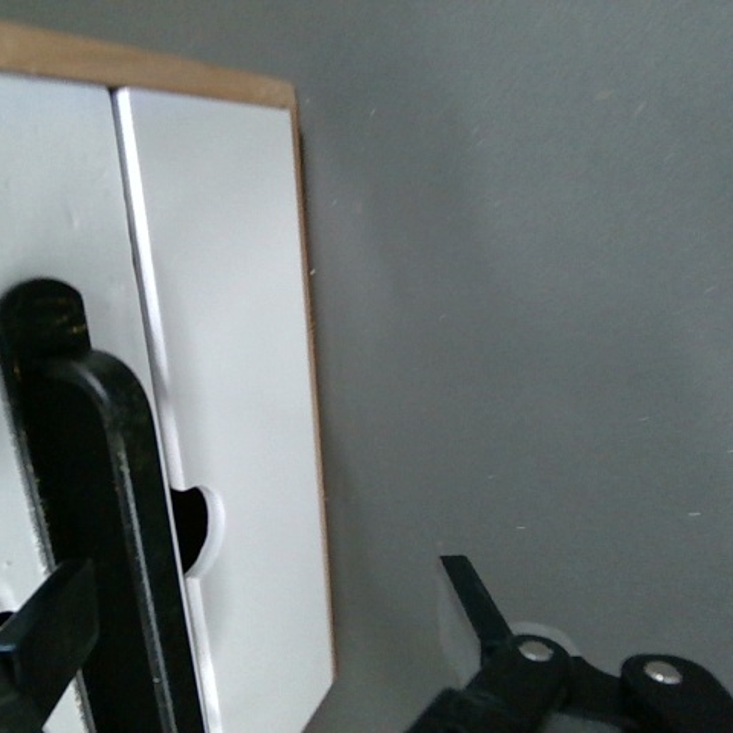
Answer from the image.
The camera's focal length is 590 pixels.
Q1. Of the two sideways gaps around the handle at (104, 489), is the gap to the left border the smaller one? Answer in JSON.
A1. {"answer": "yes"}

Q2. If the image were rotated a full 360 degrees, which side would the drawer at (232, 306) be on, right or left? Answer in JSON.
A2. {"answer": "left"}

